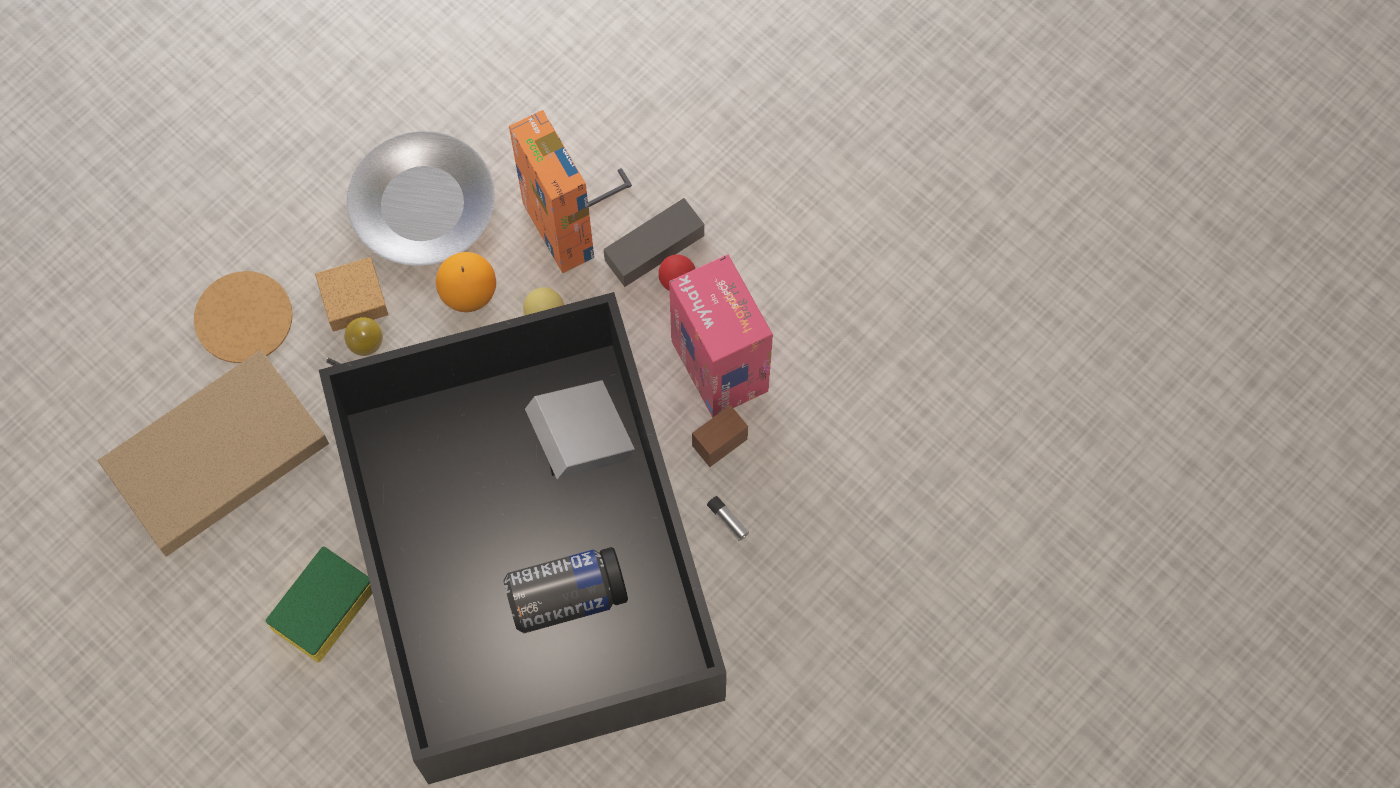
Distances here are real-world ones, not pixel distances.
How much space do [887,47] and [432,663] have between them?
32.79 inches

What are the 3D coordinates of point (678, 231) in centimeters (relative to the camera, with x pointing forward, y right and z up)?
(231.4, -2.2, 17.0)

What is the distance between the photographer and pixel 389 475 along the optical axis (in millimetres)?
2251

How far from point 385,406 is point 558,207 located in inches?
11.24

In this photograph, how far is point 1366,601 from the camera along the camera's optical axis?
7.239 feet

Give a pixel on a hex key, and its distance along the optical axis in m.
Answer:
(613, 191), 2.357 m

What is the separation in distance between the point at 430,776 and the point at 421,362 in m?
0.406

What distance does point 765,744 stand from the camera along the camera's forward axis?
2158 mm

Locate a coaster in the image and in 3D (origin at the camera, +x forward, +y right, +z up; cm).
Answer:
[242,316], at (231.0, -47.8, 8.1)

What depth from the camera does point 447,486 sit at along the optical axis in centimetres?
224.7

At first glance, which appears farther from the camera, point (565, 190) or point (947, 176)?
point (947, 176)

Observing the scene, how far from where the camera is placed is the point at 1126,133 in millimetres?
2386

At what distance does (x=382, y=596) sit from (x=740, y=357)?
41.2cm

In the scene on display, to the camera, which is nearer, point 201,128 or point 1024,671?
point 1024,671

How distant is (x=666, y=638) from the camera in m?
2.192

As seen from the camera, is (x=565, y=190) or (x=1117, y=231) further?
(x=1117, y=231)

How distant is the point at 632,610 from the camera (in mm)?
2202

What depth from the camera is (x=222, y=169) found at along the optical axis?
2.373 metres

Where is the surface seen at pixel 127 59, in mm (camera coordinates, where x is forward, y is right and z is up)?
(2419, -626, 366)
